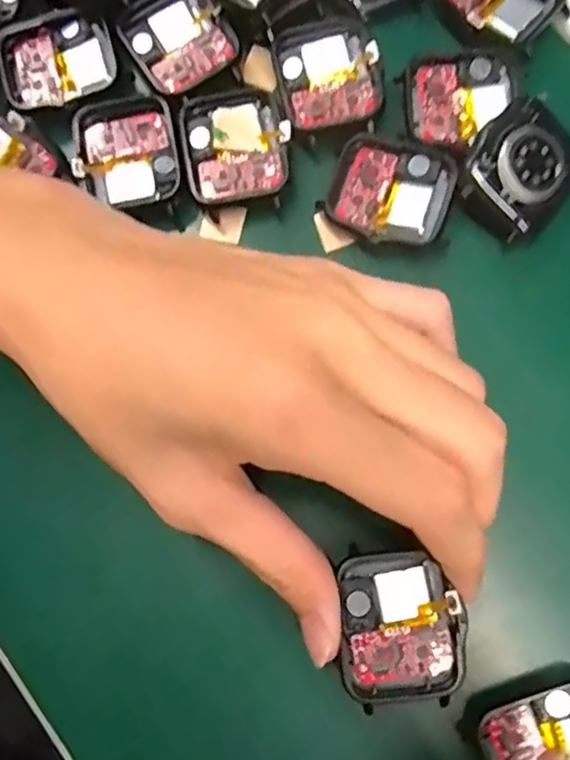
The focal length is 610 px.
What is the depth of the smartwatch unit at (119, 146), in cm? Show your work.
Edge pixels: (126, 98), (126, 211)
Physical size ≈ 4.1 cm
Apparent size = 211 - 98 = 113 px
Depth = focal length × physical size / apparent size = 610 × 4.1 / 113 = 22.1 cm
